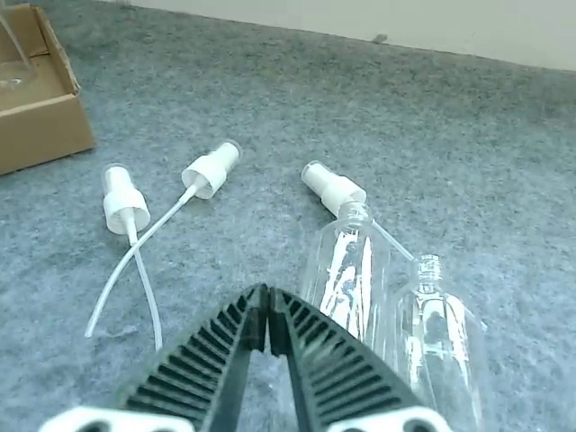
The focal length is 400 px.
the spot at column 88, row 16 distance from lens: 41.0 cm.
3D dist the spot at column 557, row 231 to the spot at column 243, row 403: 21.7 cm.
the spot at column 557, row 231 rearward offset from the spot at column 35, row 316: 5.9 cm.
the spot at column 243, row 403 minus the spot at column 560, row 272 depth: -5.8 cm.
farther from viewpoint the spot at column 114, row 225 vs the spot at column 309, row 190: The spot at column 309, row 190.
